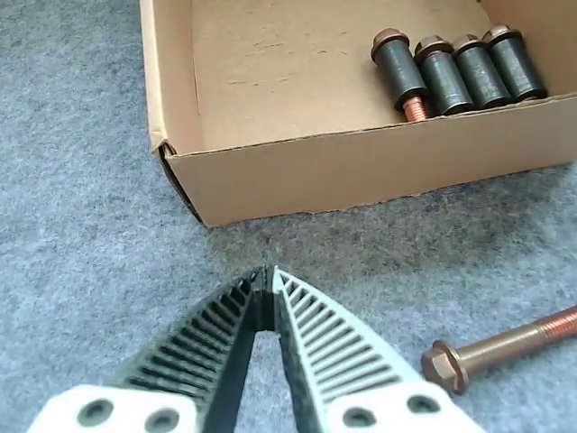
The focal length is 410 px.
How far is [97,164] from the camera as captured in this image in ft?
0.67

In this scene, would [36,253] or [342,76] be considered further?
[342,76]

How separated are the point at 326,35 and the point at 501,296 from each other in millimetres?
163

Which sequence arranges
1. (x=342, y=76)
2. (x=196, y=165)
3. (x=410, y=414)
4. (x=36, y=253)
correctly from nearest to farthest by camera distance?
(x=410, y=414) < (x=196, y=165) < (x=36, y=253) < (x=342, y=76)

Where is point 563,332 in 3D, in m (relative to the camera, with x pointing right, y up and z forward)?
(0.102, -0.043, 0.151)

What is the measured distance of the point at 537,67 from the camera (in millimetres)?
200

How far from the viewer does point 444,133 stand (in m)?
0.14

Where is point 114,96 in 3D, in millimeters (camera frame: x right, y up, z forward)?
(-95, 65, 223)

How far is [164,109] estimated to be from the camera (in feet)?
0.44

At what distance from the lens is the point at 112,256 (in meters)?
0.18

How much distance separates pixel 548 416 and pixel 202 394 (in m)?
0.14

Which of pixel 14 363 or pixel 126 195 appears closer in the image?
pixel 14 363

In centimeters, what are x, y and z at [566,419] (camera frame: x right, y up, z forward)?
(10.0, -7.3, 14.5)

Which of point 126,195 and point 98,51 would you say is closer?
point 126,195

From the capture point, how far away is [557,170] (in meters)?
0.19

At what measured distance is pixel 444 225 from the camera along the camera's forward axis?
179 millimetres

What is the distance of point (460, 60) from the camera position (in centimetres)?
20.2

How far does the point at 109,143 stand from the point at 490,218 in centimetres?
18.7

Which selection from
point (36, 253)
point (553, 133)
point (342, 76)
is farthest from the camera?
point (342, 76)

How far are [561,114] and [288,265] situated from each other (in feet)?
0.39

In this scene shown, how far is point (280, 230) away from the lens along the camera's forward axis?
18.2 centimetres
